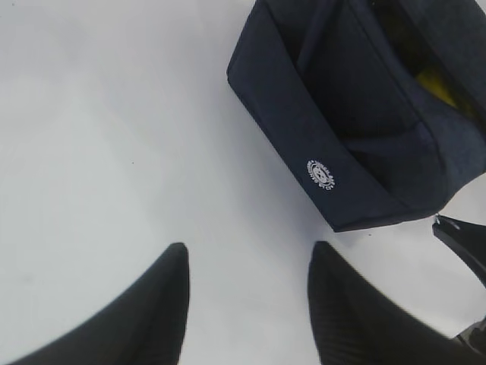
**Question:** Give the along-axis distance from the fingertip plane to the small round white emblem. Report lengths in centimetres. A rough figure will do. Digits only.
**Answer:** 22

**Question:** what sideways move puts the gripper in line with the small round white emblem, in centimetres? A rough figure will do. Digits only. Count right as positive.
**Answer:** 7

